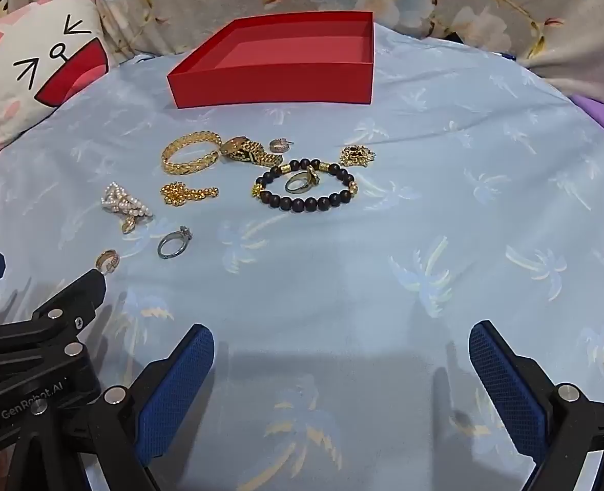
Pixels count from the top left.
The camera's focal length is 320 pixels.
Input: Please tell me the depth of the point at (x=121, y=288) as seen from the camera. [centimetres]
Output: Approximately 16.8 cm.
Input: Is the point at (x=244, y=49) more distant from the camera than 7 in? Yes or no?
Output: Yes.
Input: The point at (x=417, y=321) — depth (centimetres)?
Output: Approximately 14.3 cm.
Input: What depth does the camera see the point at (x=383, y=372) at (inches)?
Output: Approximately 5.0 in.
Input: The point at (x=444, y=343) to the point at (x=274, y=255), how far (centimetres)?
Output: Approximately 10.2 cm.
